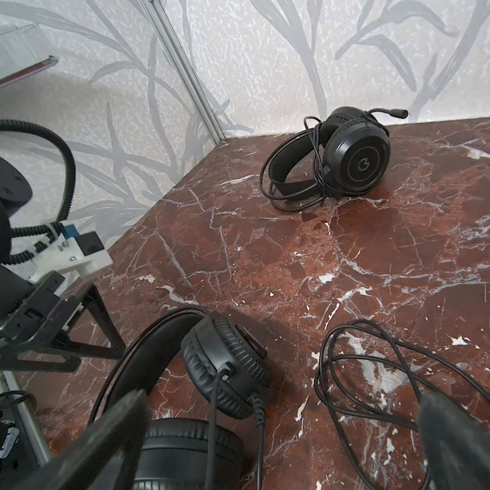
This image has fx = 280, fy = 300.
> How far away from the fingertips is the headphones @ column 350, row 165 (cm)? No need to be exact.
Approximately 37 cm.
> Is the earcup @ column 171, row 466 found on the right side of the jaws from the camera's view?
No.
> In the direction the gripper is pointing, how far off is the earcup @ column 171, row 466 (cm)? No need to be exact.
Approximately 5 cm.
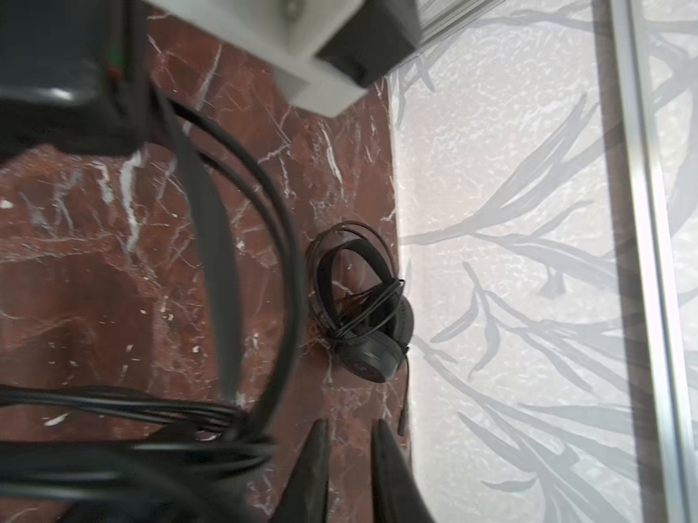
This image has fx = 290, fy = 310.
> How far away from the fingertips is the headphones @ column 368, row 327 (cm)? No need to be exact.
Approximately 33 cm.
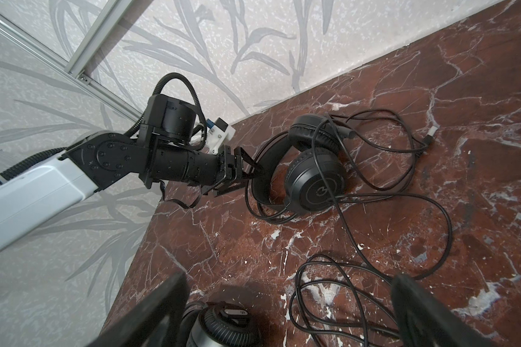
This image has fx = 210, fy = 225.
> How far away from the fingertips is the headphones @ column 307, row 193 (cm)? No need to be exact.
Approximately 21 cm.
